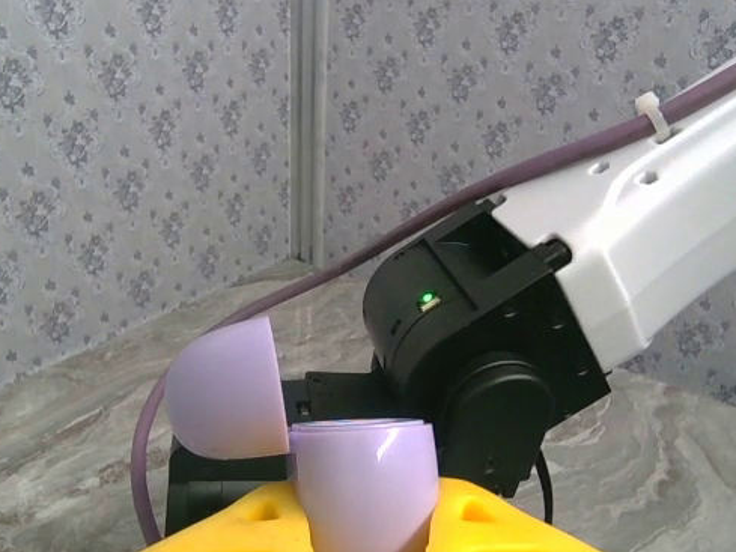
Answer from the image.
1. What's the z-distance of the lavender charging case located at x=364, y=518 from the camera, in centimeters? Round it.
About 7cm from the camera.
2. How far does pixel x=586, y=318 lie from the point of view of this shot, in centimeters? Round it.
It's about 19cm away.
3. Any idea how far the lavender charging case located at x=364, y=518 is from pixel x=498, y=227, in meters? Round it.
0.15m
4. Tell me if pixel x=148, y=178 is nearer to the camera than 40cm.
no
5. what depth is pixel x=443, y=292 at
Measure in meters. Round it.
0.20m or so.
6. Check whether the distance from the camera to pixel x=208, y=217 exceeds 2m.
no
